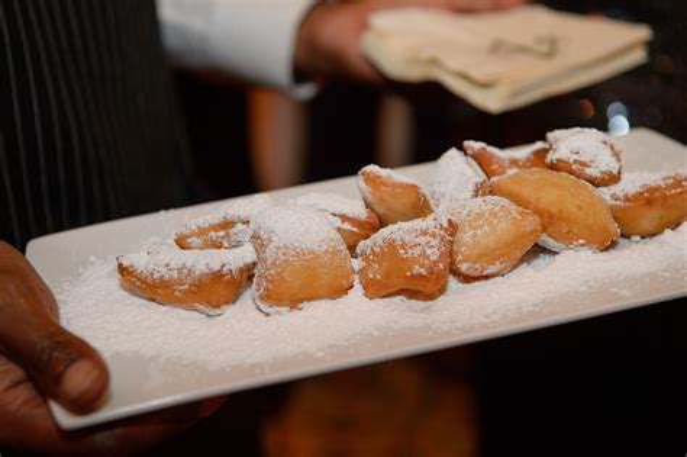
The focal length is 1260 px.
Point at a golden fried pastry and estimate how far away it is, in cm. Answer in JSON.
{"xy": [189, 276], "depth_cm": 59.8}
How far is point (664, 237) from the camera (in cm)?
63.8
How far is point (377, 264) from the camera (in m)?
0.602
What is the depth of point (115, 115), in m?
0.890
